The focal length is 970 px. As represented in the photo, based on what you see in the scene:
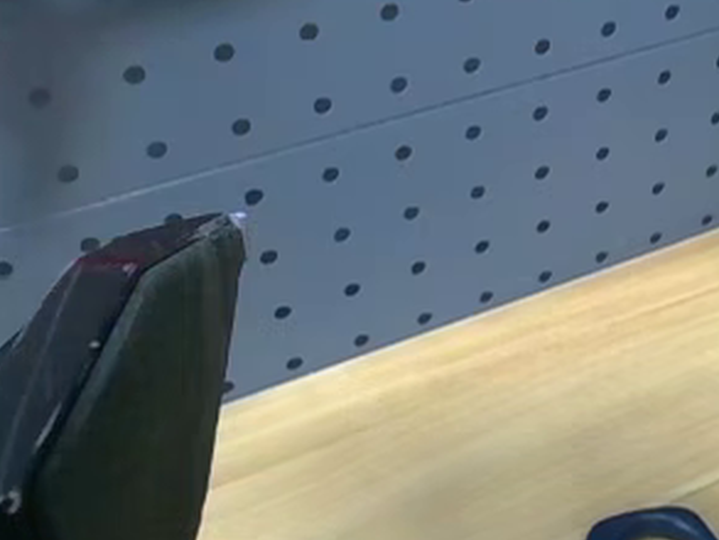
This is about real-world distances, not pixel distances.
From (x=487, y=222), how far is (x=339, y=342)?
67mm

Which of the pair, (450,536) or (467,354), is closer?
(450,536)

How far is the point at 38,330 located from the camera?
0.079 meters

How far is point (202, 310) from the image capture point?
0.312ft

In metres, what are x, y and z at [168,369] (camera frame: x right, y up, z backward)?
(-0.016, -0.008, -0.086)

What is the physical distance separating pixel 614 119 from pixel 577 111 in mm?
16

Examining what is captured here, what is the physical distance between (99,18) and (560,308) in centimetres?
19.4

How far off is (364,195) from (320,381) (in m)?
0.075

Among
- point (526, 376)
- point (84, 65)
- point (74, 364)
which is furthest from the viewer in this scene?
point (526, 376)

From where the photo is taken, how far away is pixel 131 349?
0.079 m

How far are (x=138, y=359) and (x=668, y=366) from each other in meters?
0.279

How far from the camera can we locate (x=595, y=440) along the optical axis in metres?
0.311

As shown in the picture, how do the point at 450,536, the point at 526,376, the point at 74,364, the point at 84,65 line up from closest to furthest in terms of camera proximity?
the point at 74,364 → the point at 84,65 → the point at 450,536 → the point at 526,376

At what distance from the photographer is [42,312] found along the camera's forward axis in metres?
0.081

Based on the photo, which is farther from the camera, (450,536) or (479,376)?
(479,376)

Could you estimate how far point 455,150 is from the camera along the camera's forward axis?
12.33 inches

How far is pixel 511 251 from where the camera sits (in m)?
0.349

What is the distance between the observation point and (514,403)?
328mm

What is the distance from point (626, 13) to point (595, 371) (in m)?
0.123

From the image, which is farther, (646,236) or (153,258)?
(646,236)

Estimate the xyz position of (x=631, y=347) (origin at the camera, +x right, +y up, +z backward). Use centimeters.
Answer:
(9.7, -2.8, -33.8)

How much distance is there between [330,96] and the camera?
0.286m

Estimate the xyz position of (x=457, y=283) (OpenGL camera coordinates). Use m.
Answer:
(0.036, -0.005, -0.351)
